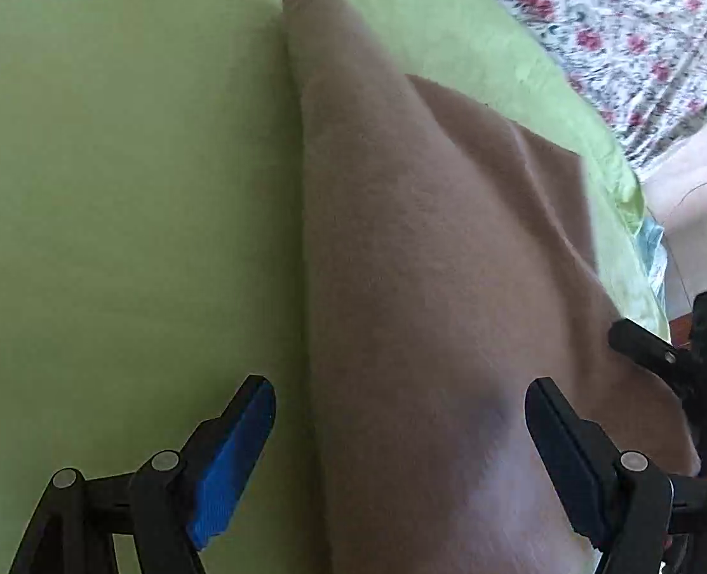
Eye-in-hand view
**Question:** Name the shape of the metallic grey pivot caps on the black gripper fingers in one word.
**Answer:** Round

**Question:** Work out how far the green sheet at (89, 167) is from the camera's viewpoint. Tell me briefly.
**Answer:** Around 10.9 cm.

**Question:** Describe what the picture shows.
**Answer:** A brown cloth lies partly folded on a green fabric surface, with black gripper fingers in the foreground, another black gripper at the right edge, and a floral-patterned fabric in the top right corner.

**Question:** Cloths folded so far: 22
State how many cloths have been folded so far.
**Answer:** 22 cloths

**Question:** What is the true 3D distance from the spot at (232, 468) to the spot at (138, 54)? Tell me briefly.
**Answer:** 17.1 cm or so.

